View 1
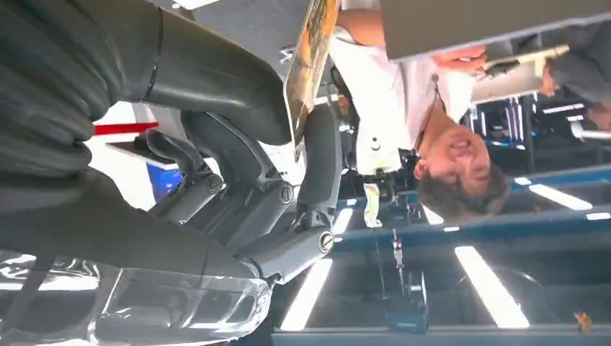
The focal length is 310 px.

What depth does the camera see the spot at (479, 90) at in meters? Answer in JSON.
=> {"value_m": 2.636}
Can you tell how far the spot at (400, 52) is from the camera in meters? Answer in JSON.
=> {"value_m": 0.254}
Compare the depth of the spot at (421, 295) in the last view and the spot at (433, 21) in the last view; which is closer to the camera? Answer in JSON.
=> {"value": "spot at (433, 21) in the last view"}
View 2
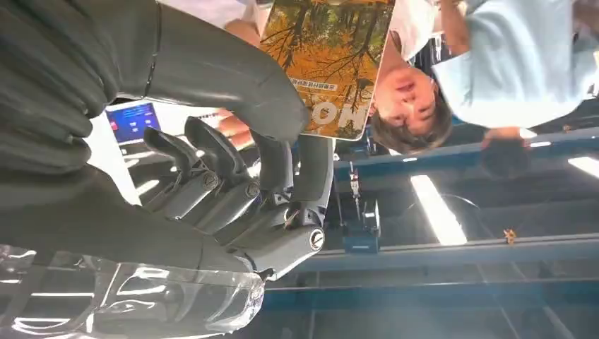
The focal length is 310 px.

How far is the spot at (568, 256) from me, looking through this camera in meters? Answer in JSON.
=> {"value_m": 2.096}
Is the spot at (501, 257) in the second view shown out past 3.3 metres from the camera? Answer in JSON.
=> {"value": false}
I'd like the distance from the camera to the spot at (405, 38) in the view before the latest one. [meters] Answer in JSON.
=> {"value_m": 0.255}
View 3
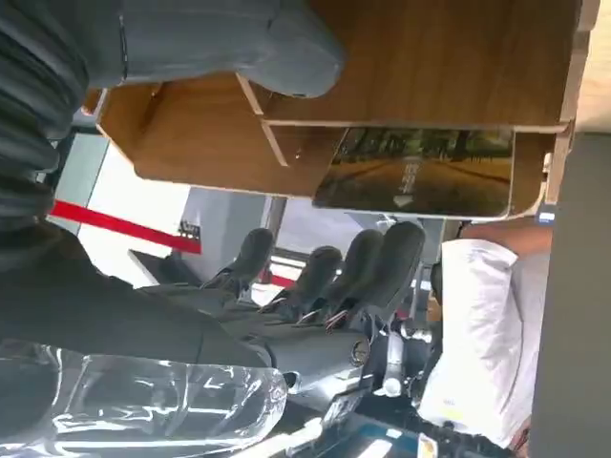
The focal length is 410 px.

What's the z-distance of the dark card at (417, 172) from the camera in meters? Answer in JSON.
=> {"value_m": 0.124}
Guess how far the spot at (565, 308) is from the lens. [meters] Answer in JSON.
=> {"value_m": 0.250}
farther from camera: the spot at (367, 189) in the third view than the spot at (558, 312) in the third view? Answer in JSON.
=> {"value": false}
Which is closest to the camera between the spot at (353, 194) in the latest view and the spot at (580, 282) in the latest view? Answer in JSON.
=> {"value": "spot at (353, 194) in the latest view"}
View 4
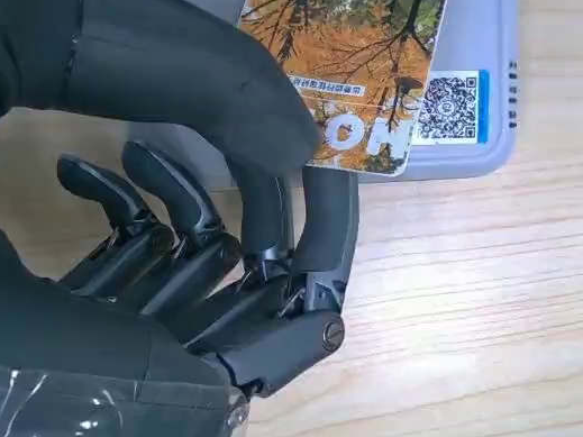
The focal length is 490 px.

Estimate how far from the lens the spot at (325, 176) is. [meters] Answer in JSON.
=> {"value_m": 0.143}
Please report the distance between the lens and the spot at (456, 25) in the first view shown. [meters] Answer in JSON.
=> {"value_m": 0.245}
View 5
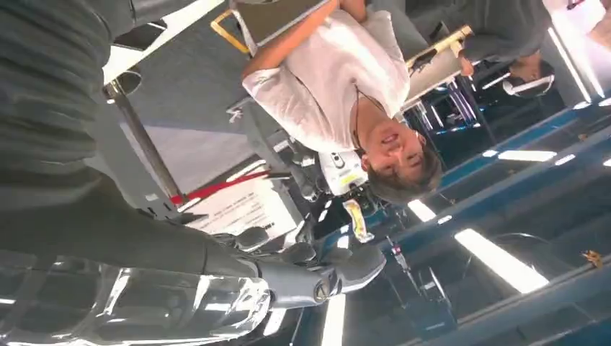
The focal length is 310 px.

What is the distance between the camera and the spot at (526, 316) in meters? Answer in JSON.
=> {"value_m": 1.961}
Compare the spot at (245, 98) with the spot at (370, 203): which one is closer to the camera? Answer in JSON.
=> {"value": "spot at (370, 203)"}
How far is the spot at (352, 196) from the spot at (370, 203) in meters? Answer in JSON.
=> {"value_m": 0.141}
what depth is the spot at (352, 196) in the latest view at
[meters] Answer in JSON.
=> {"value_m": 2.167}
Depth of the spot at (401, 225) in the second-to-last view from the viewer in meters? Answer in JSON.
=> {"value_m": 0.185}
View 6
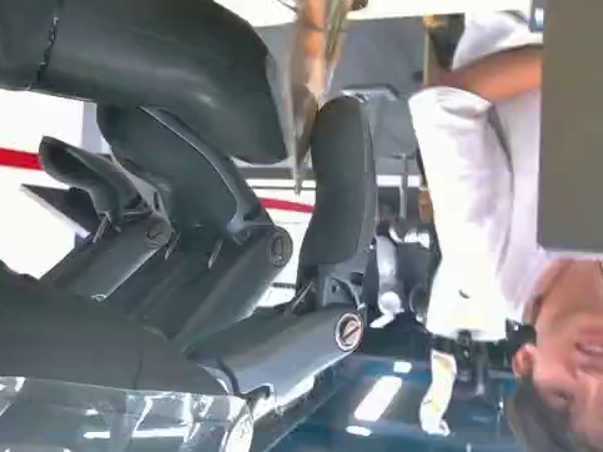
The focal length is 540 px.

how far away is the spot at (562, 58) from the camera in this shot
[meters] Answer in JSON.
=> {"value_m": 0.277}
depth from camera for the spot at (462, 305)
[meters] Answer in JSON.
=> {"value_m": 1.987}
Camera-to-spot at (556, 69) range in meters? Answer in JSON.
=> {"value_m": 0.276}
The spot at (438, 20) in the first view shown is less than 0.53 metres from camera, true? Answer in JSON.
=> {"value": true}
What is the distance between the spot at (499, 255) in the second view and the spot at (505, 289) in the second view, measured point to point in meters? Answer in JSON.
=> {"value_m": 0.313}
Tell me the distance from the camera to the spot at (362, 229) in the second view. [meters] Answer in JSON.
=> {"value_m": 2.226}
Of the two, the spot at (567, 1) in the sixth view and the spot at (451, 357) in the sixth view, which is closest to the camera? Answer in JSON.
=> {"value": "spot at (567, 1) in the sixth view"}
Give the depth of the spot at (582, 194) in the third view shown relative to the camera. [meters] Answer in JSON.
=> {"value_m": 0.296}
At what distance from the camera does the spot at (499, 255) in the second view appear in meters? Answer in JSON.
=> {"value_m": 2.180}
